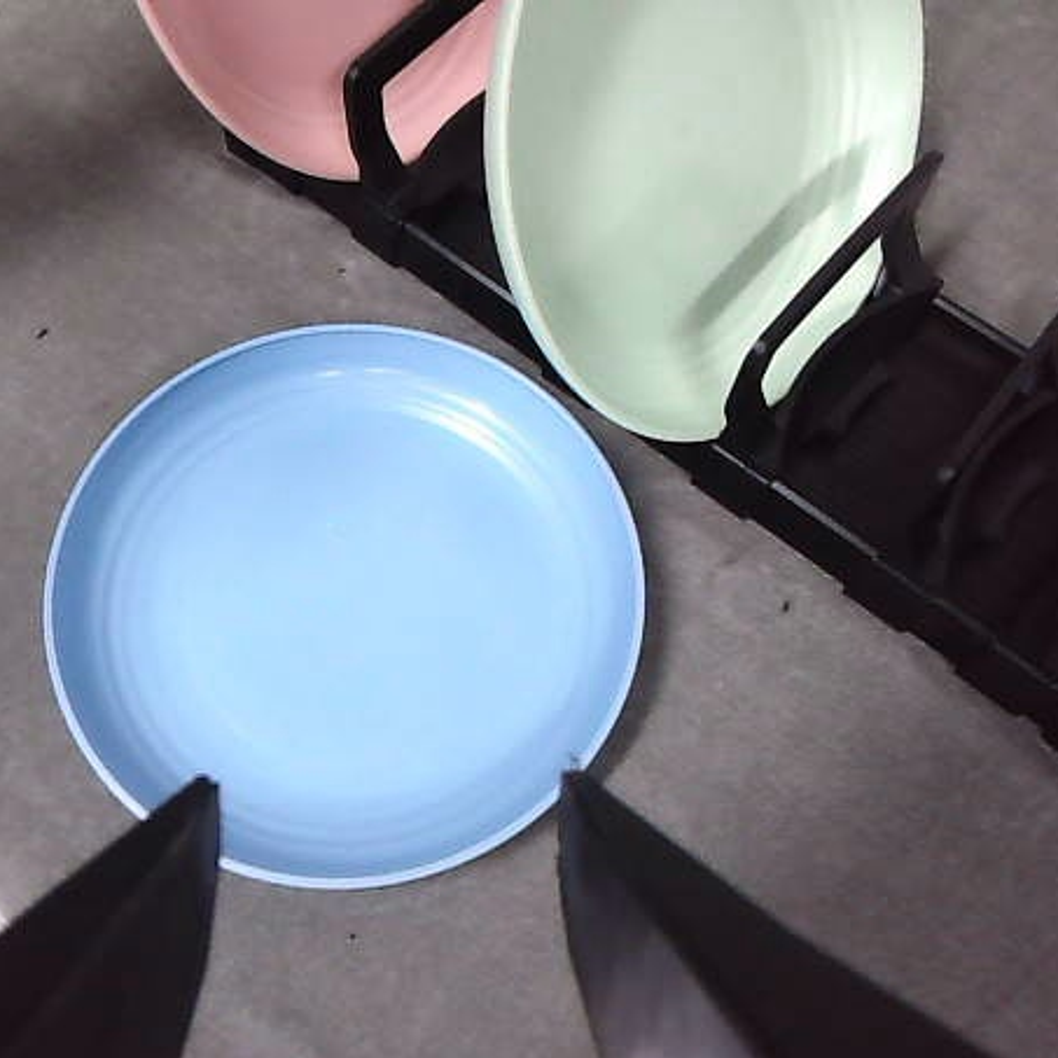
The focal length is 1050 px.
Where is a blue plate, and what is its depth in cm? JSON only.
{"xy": [344, 608], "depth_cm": 37.0}
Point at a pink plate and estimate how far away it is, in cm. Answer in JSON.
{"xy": [283, 71], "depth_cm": 40.4}
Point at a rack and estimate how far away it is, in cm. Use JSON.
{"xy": [996, 538], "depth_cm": 36.1}
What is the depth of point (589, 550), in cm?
36.5
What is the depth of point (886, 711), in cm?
35.5
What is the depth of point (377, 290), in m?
0.43
